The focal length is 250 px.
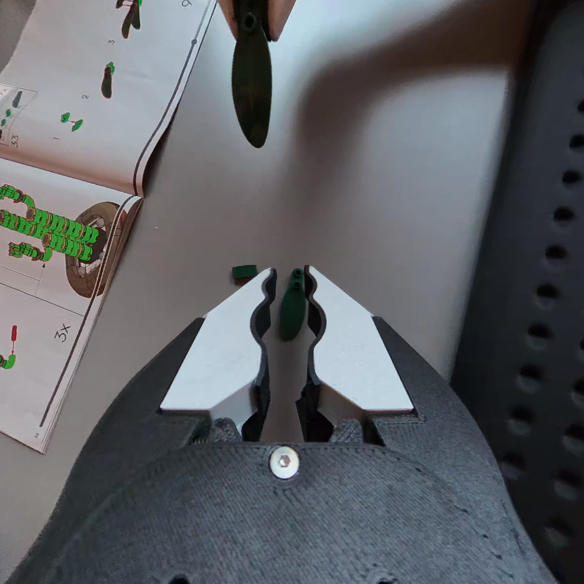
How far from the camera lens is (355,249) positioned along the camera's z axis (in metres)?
0.164

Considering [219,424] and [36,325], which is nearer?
[219,424]

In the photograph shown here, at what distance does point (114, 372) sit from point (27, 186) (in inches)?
6.44

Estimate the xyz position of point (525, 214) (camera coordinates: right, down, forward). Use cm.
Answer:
(12.8, -4.2, 13.4)

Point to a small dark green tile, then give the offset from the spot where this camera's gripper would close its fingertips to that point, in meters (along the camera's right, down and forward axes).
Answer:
[245,271], offset (-0.031, 0.000, 0.014)

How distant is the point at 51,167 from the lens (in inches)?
7.85

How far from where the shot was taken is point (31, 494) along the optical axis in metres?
0.170

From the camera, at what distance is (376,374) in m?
0.072

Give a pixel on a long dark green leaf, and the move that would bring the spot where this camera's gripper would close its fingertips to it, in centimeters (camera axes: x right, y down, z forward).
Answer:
(251, 88), offset (-1.5, -6.1, -6.2)

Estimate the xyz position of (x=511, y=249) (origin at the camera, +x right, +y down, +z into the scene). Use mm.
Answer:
(120, -23, 134)

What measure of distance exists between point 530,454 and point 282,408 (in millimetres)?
128

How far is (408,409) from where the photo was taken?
64 mm

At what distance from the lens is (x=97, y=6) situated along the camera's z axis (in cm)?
21.6

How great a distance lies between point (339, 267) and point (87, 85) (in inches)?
10.23

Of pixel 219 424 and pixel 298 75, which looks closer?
pixel 219 424

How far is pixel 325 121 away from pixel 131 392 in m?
0.199

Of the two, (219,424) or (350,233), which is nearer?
(219,424)

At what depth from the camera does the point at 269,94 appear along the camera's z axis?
0.092m

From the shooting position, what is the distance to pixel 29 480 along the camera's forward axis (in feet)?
0.564
